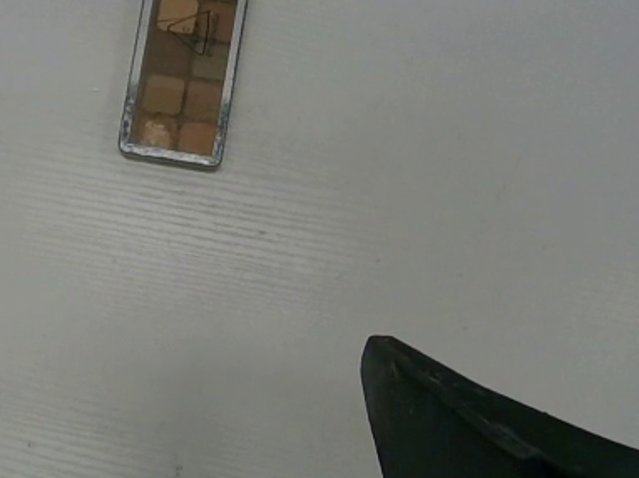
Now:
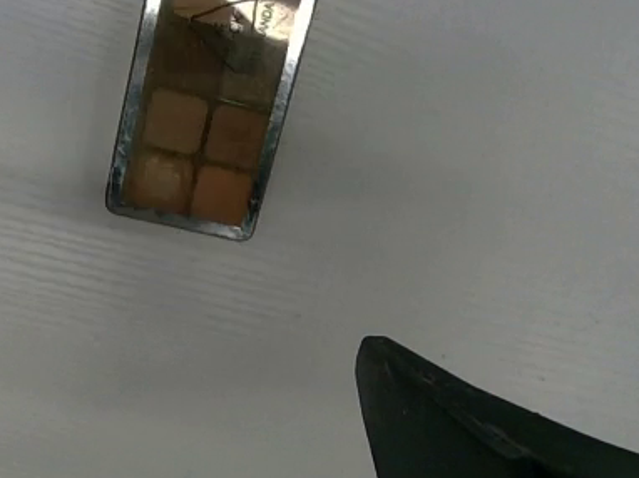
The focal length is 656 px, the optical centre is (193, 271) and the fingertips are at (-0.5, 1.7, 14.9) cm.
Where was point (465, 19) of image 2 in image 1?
[344, 21]
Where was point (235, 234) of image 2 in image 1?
[208, 162]
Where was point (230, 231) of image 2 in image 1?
[204, 159]
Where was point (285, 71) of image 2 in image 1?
[230, 56]
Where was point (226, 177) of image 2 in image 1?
[200, 127]
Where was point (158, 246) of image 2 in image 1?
[155, 183]
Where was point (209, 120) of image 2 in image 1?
[185, 92]
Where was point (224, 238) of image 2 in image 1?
[202, 168]
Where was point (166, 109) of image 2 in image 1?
[156, 87]
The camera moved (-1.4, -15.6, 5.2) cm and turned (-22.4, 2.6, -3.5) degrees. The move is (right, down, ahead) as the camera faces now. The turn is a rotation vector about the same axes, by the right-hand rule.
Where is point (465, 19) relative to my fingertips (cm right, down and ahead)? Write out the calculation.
In image 1: (344, 21)
Lens distortion: small
With the camera's turn undone = (344, 21) rotated by (22.4, -2.6, 3.5) degrees = (378, -327)
Shift in y = -327 − 19 = -346 px
Pixels from centre = -327 − 271 = -598 px
Depth = (focal length × move down − pixels from centre × move ahead) ÷ shift = (656 × (-15.6) − (-598) × 5.2) ÷ (-346) = (-10233.6 − (-3109.6)) ÷ (-346) = -7124 ÷ (-346) = 20.6 cm
Right of the camera ≈ 8.6 cm
Down from the camera ≈ -8.0 cm
Offset = (right, down, depth) − fingertips = (8.6, -8.0, 20.6) − (-0.5, 1.7, 14.9) = (9.1, -9.7, 5.7) cm
Between the fingers? no
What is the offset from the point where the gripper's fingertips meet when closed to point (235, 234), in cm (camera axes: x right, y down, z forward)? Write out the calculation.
In image 1: (208, 162)
Lens distortion: small
With the camera's turn undone = (208, 162) rotated by (22.4, -2.6, 3.5) degrees = (194, -136)
Shift in y = -136 − 234 = -370 px
Pixels from centre = -136 − 271 = -407 px
Depth = (focal length × move down − pixels from centre × move ahead) ÷ shift = (656 × (-15.6) − (-407) × 5.2) ÷ (-370) = (-10233.6 − (-2116.4)) ÷ (-370) = -8117.2 ÷ (-370) = 21.9 cm
Right of the camera = (x − centre x) × depth ÷ focal length = (235 − 193) × 21.9 ÷ 656 = 1.4 cm
Down from the camera = (y − centre y) × depth ÷ focal length = (234 − 271) × 21.9 ÷ 656 = -1.2 cm
Offset = (right, down, depth) − fingertips = (1.4, -1.2, 21.9) − (-0.5, 1.7, 14.9) = (1.9, -2.9, 7.0) cm
Between the fingers? no
